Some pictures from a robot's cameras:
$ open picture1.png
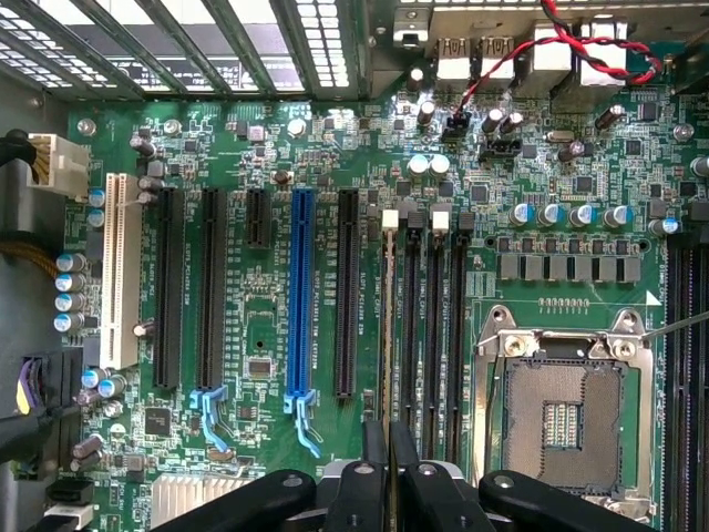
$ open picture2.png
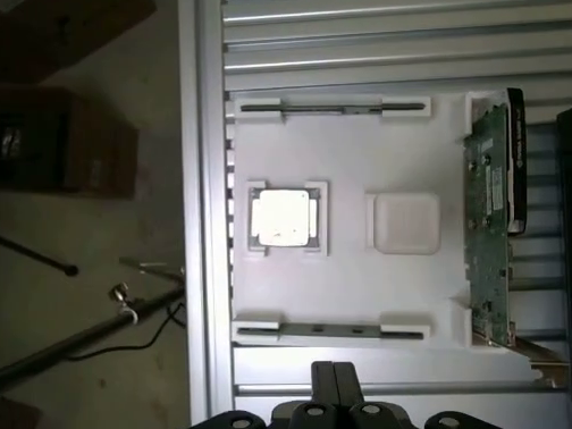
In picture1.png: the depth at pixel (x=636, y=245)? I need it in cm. ~19.1 cm
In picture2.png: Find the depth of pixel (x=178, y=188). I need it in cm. ~123.6 cm
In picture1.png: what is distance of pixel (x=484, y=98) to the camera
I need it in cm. ~19.6 cm
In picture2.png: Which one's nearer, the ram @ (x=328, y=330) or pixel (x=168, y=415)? the ram @ (x=328, y=330)
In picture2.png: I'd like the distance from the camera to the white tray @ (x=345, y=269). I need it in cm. ~34.3 cm
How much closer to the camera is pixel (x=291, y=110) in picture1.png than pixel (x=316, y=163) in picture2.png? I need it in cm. 14.5 cm
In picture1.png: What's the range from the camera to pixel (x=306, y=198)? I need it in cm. ~19.5 cm
